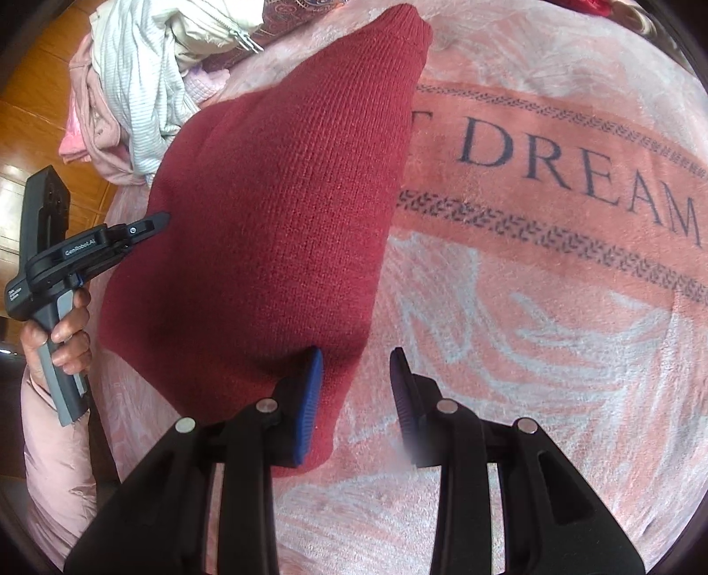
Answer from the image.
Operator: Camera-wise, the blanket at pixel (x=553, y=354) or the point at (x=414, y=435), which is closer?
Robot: The point at (x=414, y=435), by the look of it.
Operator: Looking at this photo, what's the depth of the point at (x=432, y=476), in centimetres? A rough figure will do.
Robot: Roughly 12 cm from the viewpoint.
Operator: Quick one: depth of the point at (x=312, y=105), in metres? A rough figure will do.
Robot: 0.12 m or so.
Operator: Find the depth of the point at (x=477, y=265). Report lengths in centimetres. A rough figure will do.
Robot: I'd say 13 cm.
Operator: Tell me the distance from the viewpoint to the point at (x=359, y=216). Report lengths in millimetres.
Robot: Depth: 124 mm.
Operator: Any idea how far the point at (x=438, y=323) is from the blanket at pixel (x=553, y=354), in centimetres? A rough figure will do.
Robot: Looks like 6 cm.
